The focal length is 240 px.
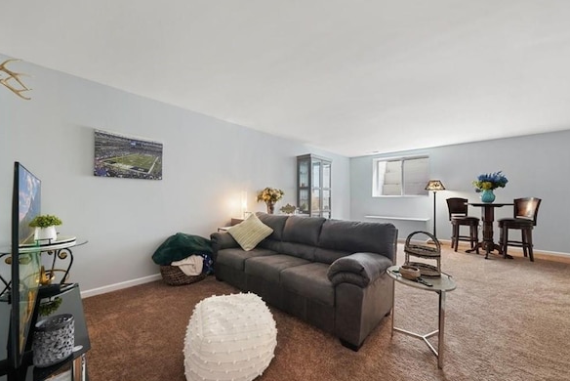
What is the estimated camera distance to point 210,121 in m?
3.87

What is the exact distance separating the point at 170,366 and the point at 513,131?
628 cm

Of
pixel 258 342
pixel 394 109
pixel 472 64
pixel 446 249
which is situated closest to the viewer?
pixel 258 342

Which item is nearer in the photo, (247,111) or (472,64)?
(472,64)

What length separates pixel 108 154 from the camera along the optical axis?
289cm

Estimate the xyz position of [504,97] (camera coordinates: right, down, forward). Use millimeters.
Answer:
(2772, -1176, 2921)

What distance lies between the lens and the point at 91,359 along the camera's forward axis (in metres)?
1.73

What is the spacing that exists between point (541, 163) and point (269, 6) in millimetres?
5984

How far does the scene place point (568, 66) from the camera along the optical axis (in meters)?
2.25

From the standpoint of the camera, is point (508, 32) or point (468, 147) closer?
point (508, 32)

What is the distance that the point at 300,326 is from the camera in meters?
2.07

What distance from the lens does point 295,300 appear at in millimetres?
2177

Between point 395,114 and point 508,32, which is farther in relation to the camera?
point 395,114

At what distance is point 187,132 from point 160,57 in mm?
1417

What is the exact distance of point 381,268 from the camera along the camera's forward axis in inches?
77.2

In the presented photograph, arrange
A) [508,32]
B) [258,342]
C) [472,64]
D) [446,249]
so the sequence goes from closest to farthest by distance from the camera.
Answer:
[258,342] → [508,32] → [472,64] → [446,249]

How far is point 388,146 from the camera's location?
18.7ft

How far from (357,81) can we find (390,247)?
181cm

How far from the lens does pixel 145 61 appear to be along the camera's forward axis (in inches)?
92.4

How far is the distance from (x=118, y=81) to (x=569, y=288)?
5923 millimetres

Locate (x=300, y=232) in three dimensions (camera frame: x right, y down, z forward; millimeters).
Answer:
(194, 523, 2927)

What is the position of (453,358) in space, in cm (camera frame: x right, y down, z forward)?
(120, 119, 163)

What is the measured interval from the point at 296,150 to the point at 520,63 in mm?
3826
